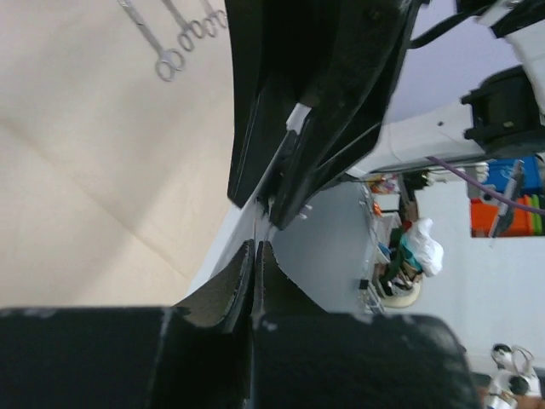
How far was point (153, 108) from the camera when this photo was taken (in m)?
0.417

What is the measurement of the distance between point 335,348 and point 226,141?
510 millimetres

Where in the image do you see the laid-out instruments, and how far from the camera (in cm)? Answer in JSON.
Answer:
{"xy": [165, 55], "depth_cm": 43.9}

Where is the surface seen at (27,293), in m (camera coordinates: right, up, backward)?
(-0.214, -0.075, -0.291)

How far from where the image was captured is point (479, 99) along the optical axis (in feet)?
1.315

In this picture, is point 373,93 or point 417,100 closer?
point 373,93

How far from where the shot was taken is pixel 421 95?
774 mm

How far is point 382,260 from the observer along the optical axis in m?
1.276

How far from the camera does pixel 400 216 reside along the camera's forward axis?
5.450ft

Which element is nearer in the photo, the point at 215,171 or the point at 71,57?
the point at 71,57

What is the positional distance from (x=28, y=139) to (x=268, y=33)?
0.272 metres

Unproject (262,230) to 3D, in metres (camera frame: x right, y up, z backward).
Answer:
(-0.014, -0.038, -0.582)

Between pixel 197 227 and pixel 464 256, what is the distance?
2.379m

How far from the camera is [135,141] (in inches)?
15.43

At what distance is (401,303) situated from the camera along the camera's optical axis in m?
1.471

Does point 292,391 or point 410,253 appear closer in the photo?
point 292,391

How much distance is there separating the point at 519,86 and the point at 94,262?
1.637 ft

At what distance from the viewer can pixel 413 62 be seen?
0.718 m
